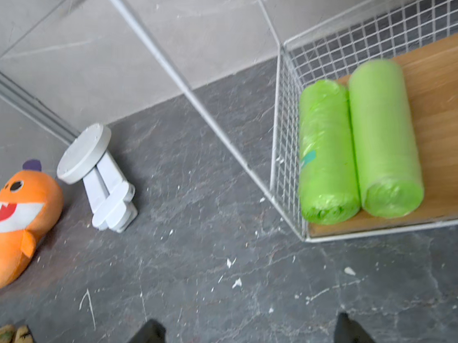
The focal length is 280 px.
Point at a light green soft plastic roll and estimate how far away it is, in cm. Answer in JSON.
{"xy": [385, 148], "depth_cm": 20.6}
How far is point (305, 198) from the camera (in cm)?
23.2
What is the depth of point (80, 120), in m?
0.767
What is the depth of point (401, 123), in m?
0.212
